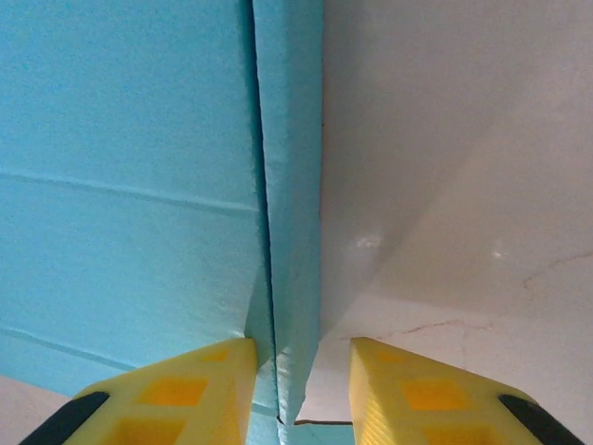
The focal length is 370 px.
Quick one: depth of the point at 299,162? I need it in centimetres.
Maybe 8 centimetres.
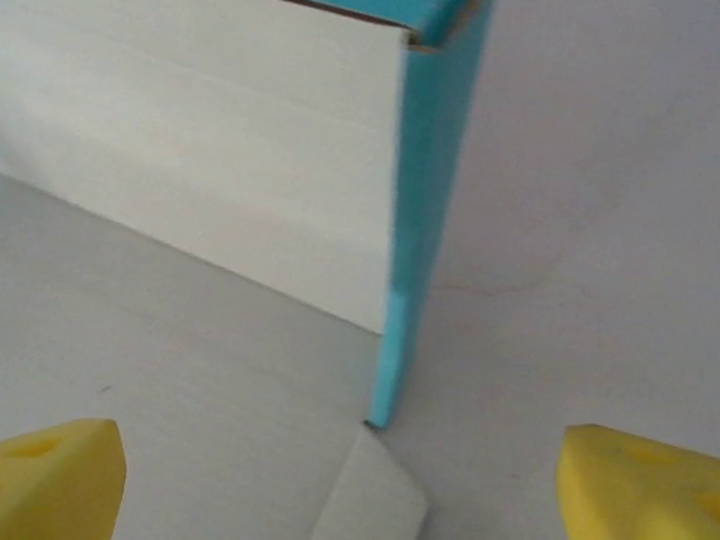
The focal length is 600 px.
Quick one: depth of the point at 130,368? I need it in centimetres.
Maybe 19 centimetres.
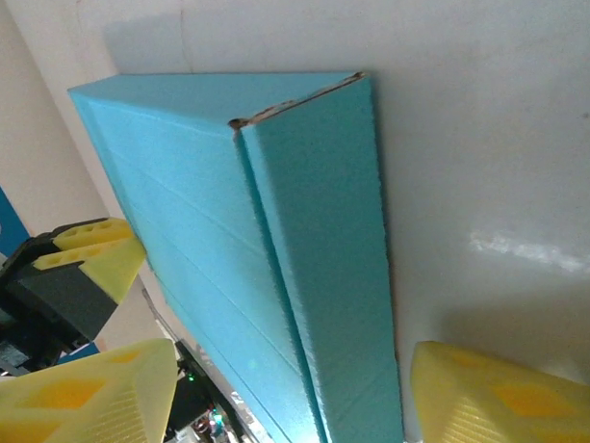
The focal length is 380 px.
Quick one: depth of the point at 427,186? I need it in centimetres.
Maybe 8 centimetres.
